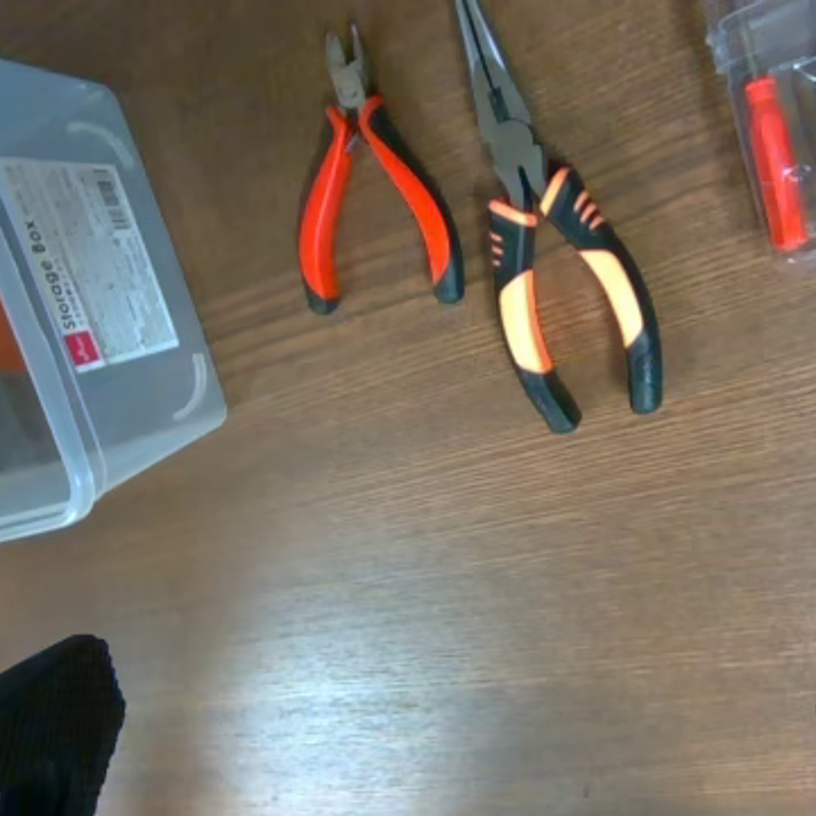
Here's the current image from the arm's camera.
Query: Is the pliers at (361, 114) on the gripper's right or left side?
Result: left
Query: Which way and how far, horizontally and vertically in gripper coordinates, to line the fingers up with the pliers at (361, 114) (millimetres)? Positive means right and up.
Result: (-42, 56)
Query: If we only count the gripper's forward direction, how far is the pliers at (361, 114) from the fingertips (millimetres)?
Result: 228
